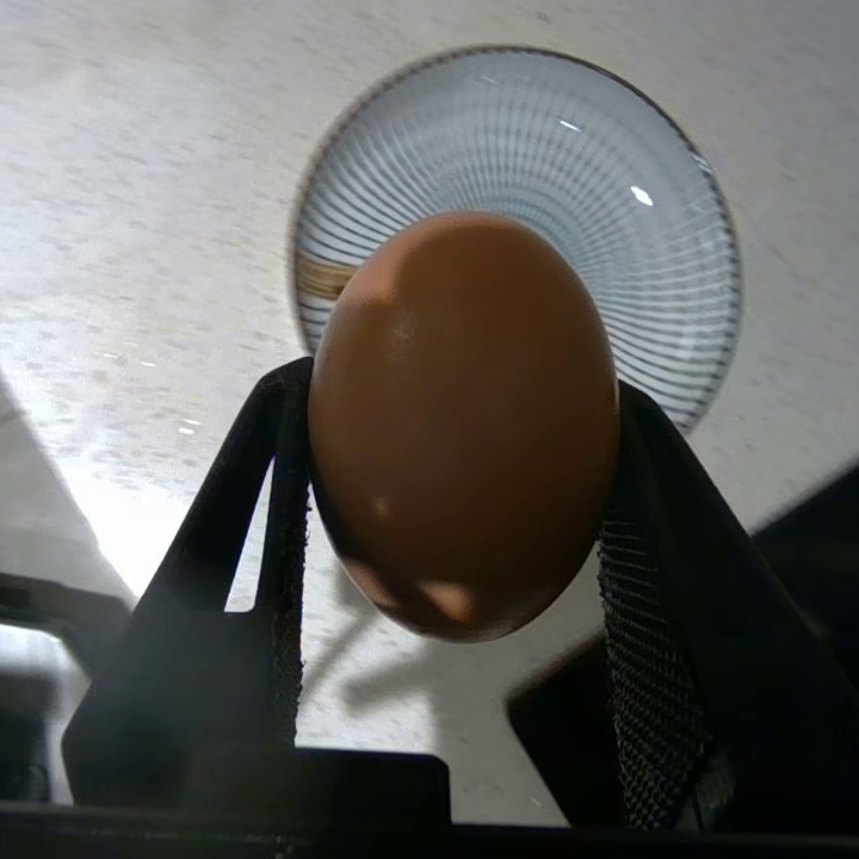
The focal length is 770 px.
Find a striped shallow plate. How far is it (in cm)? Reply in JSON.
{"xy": [518, 179], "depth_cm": 32.6}
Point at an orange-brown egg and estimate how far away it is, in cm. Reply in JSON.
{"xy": [465, 419], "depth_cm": 8.8}
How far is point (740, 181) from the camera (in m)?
0.353
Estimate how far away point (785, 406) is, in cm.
34.8
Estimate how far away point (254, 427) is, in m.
0.102
